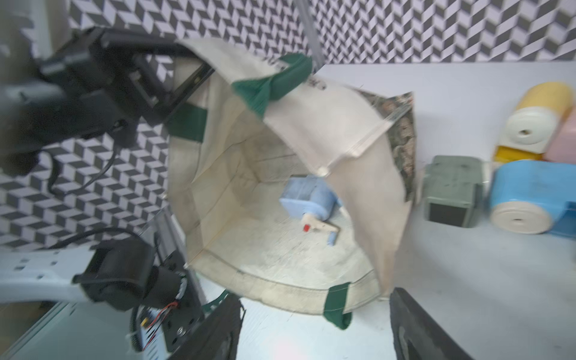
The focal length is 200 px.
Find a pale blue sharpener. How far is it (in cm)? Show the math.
Pixel: (308, 195)
Edge pixels: (289, 178), (338, 231)
Apparent size = √((338 − 289)² + (231 − 178)²) = 72 px
Physical size ≈ 10.8 cm
Distance from the camera = focal length × physical size ÷ apparent size = 200 × 10.8 ÷ 72 = 30.0 cm
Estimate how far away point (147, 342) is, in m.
0.327
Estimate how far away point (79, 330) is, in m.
0.402
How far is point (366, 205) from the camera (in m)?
0.176
